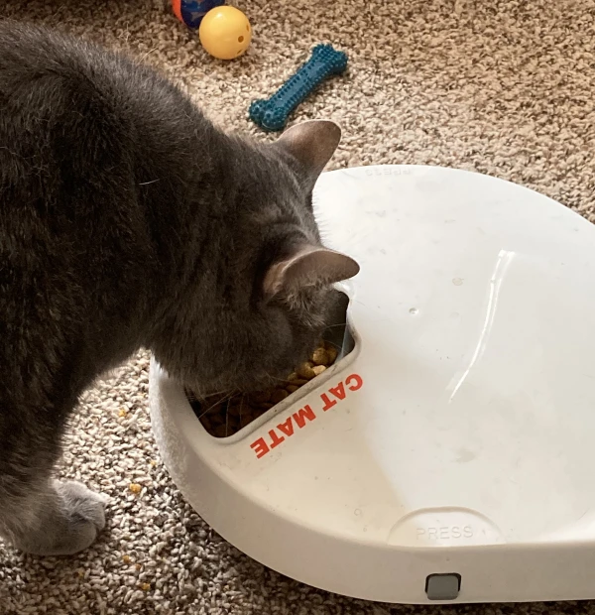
farther one between the yellow plastic ball and the spot at (100, 61) ... The yellow plastic ball.
the spot at (189, 290)/the spot at (575, 197) farther from lens ... The spot at (575, 197).
the blue rubber bone toy distance to camera ... 0.854 meters.
est. distance the yellow plastic ball located at (225, 33) to the blue rubber bone toy located at (297, 87) ... 0.067 meters.
